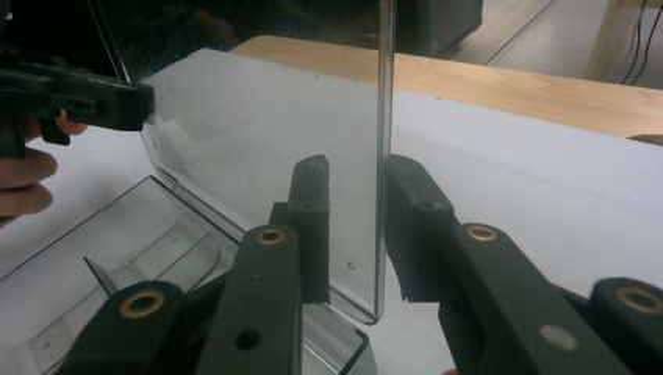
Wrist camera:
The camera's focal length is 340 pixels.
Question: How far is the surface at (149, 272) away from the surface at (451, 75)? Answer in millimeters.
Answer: approx. 328 millimeters

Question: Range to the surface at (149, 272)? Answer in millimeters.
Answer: approx. 222 millimeters

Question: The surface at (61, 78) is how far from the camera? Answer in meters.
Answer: approx. 0.184 meters

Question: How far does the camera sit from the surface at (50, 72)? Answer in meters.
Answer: approx. 0.189 meters

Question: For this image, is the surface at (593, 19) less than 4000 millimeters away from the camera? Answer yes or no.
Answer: yes

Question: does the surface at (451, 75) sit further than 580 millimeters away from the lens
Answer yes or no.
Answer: no

